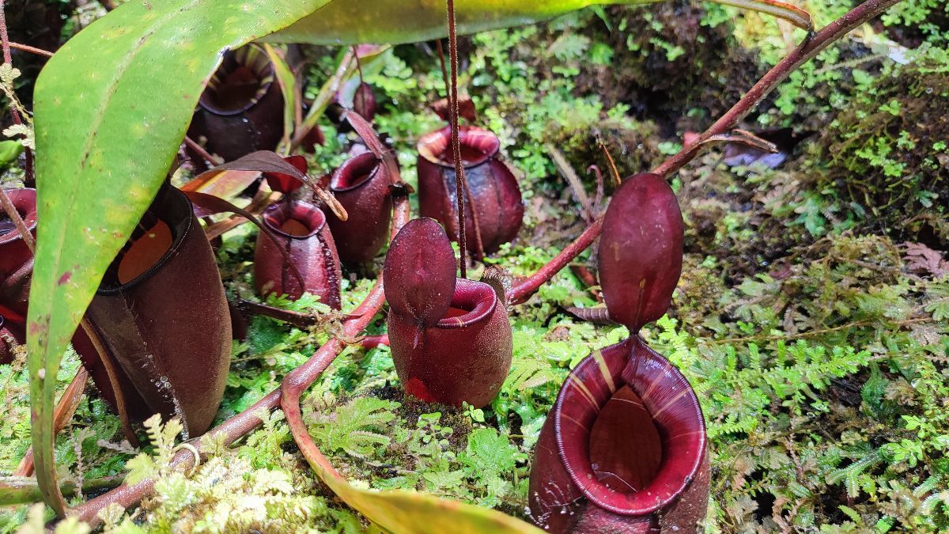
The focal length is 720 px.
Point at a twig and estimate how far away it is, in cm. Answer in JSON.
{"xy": [264, 404], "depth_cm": 30.6}
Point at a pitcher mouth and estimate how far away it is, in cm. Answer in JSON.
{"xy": [655, 405], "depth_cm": 24.7}
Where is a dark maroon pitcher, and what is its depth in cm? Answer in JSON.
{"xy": [443, 321], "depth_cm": 27.5}
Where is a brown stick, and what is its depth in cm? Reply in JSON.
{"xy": [572, 182], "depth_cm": 47.8}
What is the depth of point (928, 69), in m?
0.417
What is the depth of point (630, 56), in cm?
54.8
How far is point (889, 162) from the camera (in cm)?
40.5
